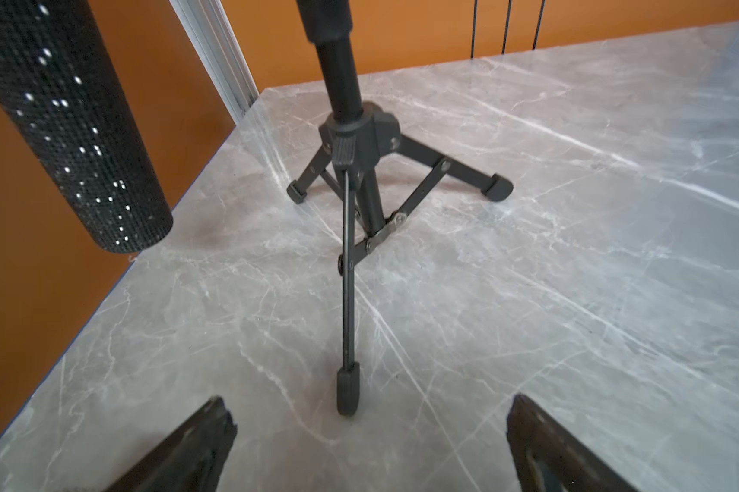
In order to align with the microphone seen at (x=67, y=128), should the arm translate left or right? For the microphone seen at (x=67, y=128), it's left.
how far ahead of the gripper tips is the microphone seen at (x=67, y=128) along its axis That'd be 5.7 centimetres.
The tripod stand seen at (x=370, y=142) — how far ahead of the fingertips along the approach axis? 8.2 centimetres more.
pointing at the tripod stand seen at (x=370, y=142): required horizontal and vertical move 0.0 centimetres to the right and 6.7 centimetres up.
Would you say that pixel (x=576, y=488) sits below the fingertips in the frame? Yes.
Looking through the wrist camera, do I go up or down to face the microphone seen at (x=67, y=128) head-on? That's a move up.
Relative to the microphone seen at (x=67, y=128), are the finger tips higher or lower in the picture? In the picture, the finger tips appear lower than the microphone seen at (x=67, y=128).
